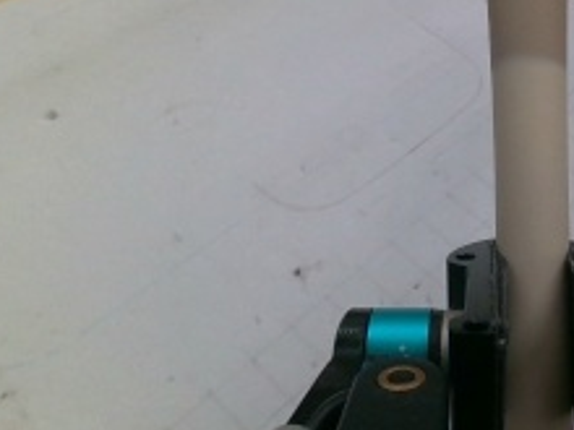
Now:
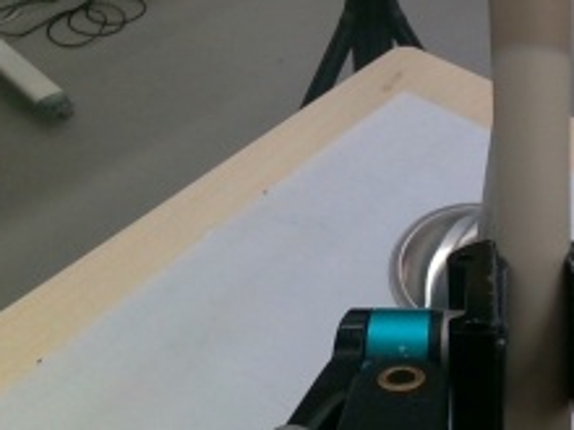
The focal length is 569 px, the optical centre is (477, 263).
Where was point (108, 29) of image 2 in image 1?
out of view
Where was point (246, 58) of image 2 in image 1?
out of view
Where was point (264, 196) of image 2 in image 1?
out of view
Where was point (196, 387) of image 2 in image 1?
out of view
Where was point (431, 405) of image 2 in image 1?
on the gripper
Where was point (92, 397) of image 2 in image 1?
out of view
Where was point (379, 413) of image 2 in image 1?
on the gripper
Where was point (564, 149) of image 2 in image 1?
moved
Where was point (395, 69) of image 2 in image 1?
out of view
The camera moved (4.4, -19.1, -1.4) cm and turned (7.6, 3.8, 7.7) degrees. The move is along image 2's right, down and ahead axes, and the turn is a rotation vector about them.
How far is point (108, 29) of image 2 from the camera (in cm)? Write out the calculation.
Match in image 1: out of view, so can't triangulate
Depth by eye ≈ 173.3 cm
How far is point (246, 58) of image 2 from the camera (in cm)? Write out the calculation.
Match in image 1: out of view, so can't triangulate
Depth by eye ≈ 170.5 cm
